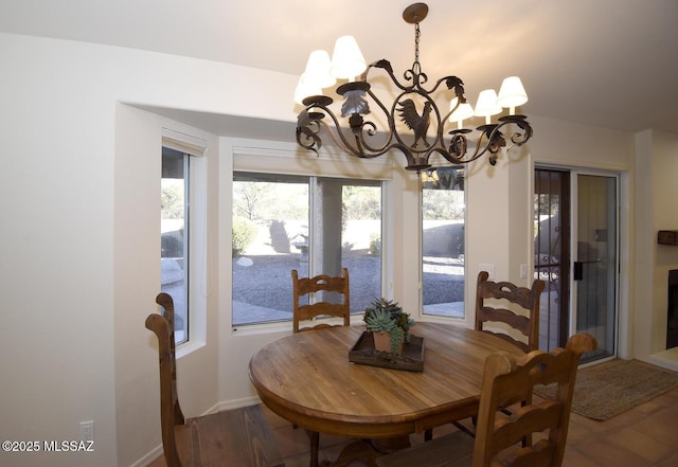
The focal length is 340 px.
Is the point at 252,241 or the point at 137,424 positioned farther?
the point at 252,241

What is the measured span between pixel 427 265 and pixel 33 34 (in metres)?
3.16

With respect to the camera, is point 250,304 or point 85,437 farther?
point 250,304

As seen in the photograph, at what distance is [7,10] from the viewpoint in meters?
1.53

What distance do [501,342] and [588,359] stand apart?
8.12 ft

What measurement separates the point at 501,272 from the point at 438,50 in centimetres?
184

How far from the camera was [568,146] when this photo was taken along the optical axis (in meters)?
3.24

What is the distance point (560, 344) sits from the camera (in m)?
3.52

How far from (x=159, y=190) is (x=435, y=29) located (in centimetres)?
182

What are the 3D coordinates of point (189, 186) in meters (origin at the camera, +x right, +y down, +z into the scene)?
(-1.11, -0.35, 2.55)

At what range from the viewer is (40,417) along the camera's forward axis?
1739 millimetres

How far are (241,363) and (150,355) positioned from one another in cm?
84

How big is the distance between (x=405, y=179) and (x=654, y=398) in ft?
9.19

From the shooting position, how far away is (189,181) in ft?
8.37

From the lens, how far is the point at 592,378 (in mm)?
3240

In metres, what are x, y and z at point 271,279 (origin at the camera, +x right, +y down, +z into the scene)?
(-0.59, 0.40, 2.99)

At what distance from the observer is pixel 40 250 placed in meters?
1.72

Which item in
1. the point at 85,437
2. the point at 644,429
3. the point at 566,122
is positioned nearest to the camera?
the point at 85,437

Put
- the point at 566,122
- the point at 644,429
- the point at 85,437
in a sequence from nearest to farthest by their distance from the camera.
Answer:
the point at 85,437 → the point at 644,429 → the point at 566,122

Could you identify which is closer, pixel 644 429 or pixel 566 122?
pixel 644 429

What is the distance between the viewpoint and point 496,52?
6.48ft

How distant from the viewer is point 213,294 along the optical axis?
8.63 feet

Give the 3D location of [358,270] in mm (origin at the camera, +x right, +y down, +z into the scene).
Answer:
(187, 355, 3287)
